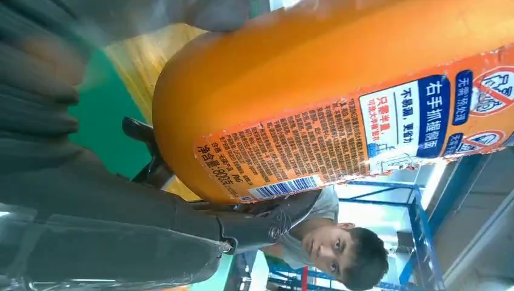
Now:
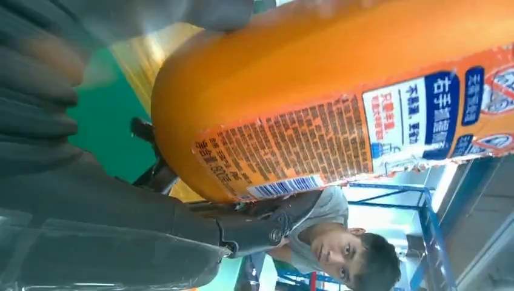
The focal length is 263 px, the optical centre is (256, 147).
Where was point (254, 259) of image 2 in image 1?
[246, 256]
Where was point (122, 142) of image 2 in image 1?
[115, 138]
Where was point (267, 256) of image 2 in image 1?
[258, 252]
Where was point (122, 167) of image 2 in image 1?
[114, 163]
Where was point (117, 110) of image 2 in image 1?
[110, 107]
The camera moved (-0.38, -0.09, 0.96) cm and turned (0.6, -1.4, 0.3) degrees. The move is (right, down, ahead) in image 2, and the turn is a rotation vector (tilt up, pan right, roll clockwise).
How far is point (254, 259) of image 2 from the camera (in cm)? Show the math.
Same point in image 1: (246, 256)
Lens distortion: small
Corrected for the turn = (246, 256) rotated by (-0.6, 1.4, -0.3) degrees = (253, 259)
Parallax in x = 253 - 254 = -1 px, too small to triangulate
Depth by eye ≈ 87.5 cm
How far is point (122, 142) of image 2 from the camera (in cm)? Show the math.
Same point in image 1: (115, 138)
Lens distortion: small
Corrected for the turn = (115, 138) rotated by (-0.6, 1.4, -0.3) degrees = (123, 142)
Parallax in x = 123 - 122 = 1 px, too small to triangulate
Depth by eye ≈ 33.9 cm
